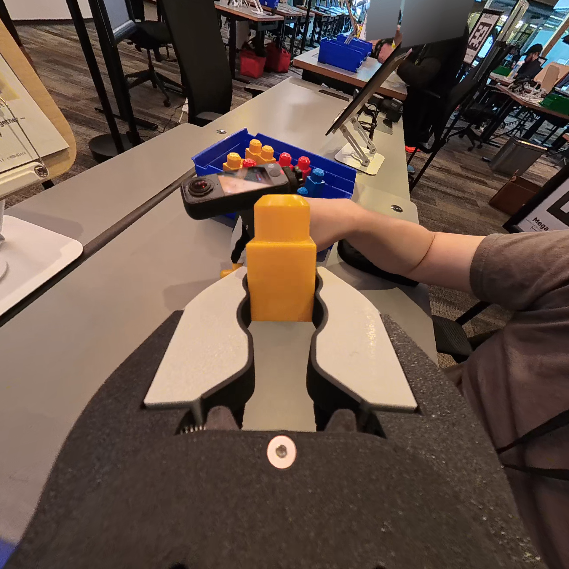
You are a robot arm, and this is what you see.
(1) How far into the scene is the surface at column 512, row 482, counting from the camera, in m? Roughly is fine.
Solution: 0.29 m.
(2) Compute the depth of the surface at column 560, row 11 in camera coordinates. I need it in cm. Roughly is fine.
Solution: Depth: 421 cm.
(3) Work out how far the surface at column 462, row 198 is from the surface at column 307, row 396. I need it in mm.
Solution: It comes to 3105 mm.
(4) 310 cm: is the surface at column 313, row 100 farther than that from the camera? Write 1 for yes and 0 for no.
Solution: 0
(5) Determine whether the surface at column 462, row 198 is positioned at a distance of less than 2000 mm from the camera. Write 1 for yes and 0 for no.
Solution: 0
